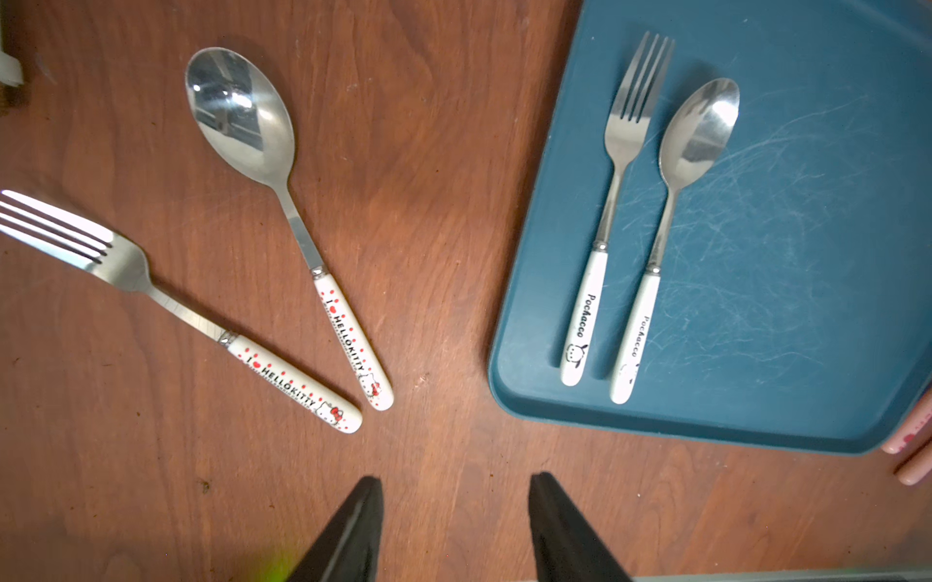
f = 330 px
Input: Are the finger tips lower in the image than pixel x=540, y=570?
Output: No.
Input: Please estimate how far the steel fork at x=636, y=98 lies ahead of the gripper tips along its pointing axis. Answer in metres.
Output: About 0.133 m along the axis.
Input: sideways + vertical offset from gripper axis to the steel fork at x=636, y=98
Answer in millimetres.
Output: Move the gripper 92 mm right and 97 mm up.
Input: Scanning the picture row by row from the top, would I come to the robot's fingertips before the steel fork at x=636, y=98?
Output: No.
